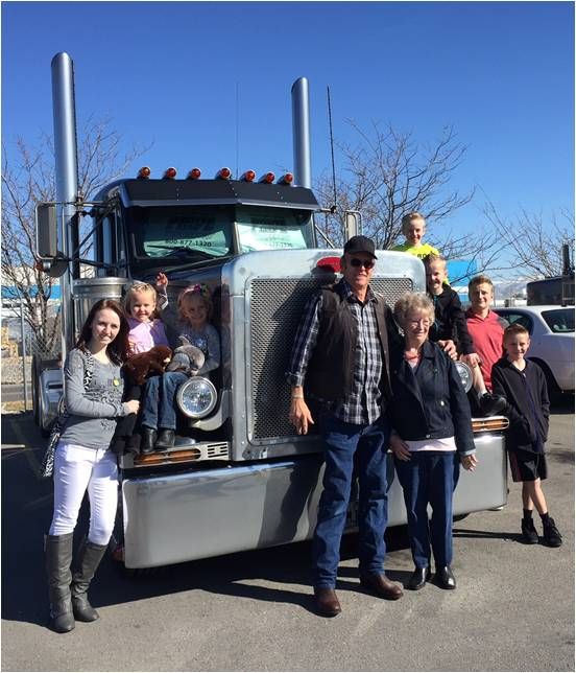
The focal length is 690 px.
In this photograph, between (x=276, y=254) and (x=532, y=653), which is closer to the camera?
(x=532, y=653)

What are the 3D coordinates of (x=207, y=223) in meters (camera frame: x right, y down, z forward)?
(-0.67, -0.94, 5.79)

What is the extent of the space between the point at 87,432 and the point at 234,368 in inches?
35.0

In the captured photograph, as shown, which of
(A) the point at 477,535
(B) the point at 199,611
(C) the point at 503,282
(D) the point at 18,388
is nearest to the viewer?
(B) the point at 199,611

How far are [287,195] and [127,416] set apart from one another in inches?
126

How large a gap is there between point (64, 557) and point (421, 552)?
6.82ft

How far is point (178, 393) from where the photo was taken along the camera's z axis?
3.82m

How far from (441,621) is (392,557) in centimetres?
105

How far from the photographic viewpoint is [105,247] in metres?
6.09

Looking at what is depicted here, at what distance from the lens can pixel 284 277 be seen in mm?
4105

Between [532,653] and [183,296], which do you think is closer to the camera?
[532,653]

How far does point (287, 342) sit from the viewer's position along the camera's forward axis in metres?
4.14

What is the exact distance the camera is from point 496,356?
207 inches

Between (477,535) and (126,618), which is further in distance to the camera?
(477,535)

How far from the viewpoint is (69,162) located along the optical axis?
7.11 metres

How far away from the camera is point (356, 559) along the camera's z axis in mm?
4730

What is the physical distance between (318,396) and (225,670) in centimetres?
149

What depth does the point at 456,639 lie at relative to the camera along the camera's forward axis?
353 cm

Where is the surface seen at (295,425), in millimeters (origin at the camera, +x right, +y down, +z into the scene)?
(44, 505, 3932)

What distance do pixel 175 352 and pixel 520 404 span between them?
2443 mm

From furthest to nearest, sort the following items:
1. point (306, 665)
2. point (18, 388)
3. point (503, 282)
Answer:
point (503, 282)
point (18, 388)
point (306, 665)

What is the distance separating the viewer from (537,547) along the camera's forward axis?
15.9 ft

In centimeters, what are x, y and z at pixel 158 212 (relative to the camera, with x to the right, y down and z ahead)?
(-106, -101, 568)
